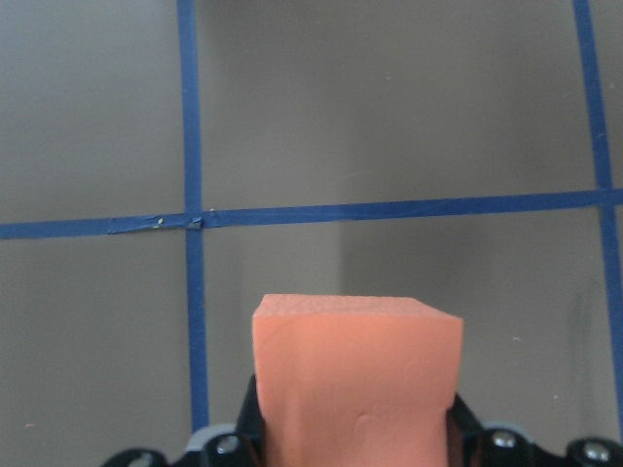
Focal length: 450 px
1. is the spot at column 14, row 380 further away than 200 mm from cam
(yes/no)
yes
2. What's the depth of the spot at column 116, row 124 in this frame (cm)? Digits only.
27.3
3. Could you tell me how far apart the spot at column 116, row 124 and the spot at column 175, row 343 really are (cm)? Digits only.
13.7
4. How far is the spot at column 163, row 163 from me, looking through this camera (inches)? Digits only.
10.7
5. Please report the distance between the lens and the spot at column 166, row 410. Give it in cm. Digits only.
26.0
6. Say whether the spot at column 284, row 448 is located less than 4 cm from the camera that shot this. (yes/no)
no
